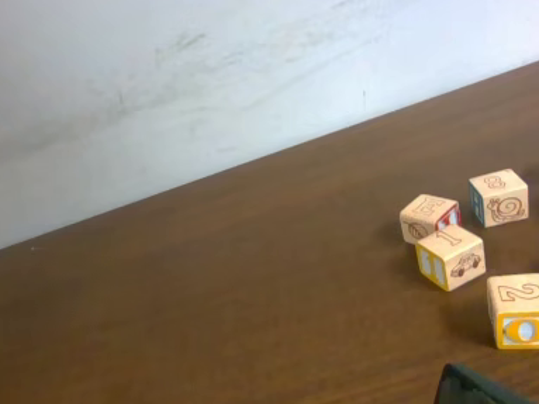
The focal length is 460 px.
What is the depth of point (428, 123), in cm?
52.2
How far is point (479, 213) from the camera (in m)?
0.352
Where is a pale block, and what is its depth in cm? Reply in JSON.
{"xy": [525, 311], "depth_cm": 24.1}
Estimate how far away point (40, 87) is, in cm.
58.1
